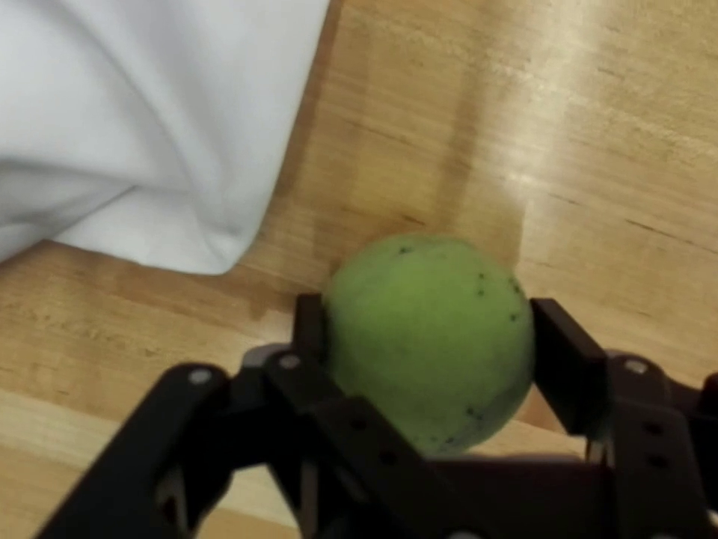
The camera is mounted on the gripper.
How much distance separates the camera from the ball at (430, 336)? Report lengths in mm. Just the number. 139
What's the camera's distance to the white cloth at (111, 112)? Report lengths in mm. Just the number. 146
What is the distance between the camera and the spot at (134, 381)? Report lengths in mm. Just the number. 204
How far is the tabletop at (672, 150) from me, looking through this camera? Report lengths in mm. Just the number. 184
